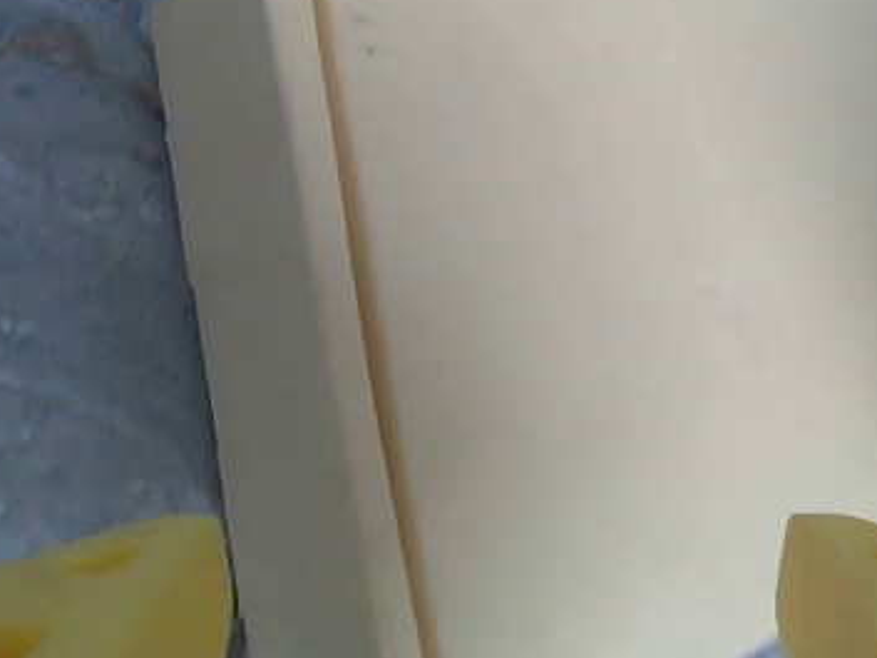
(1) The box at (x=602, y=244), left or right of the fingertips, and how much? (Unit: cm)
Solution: 1.3 cm to the right.
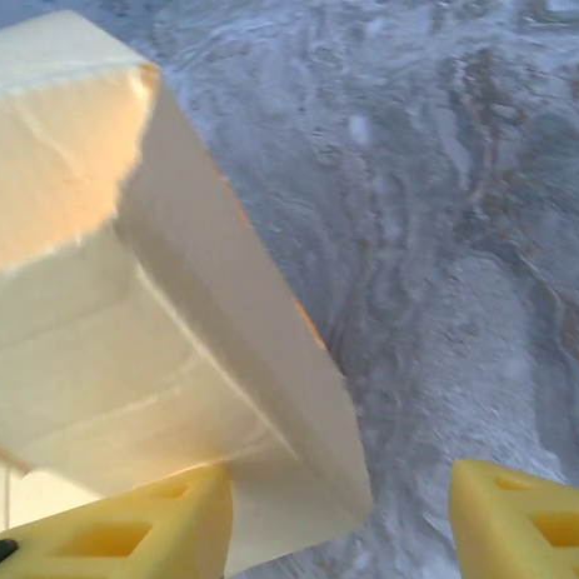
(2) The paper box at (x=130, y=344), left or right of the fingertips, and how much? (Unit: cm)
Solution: 2.8 cm to the left.
